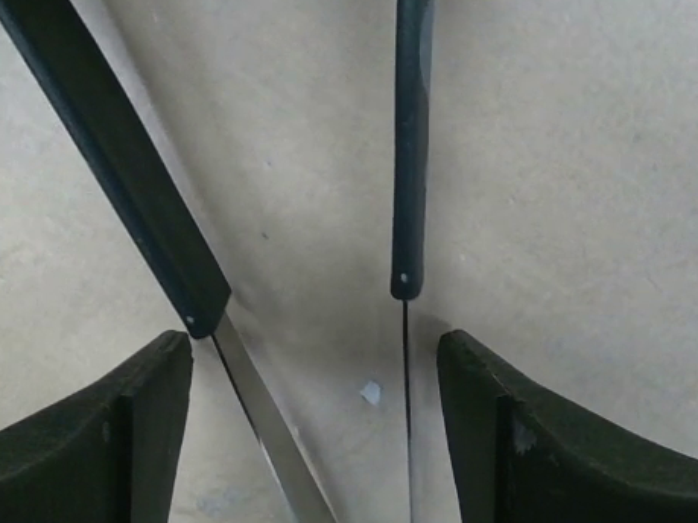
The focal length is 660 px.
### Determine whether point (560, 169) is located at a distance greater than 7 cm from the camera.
Yep

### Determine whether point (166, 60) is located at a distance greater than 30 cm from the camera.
Nope

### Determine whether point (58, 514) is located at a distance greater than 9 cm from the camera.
Nope

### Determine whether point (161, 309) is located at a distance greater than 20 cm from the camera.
Nope

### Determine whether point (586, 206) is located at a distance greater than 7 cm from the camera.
Yep

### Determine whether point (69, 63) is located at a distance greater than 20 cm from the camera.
Nope

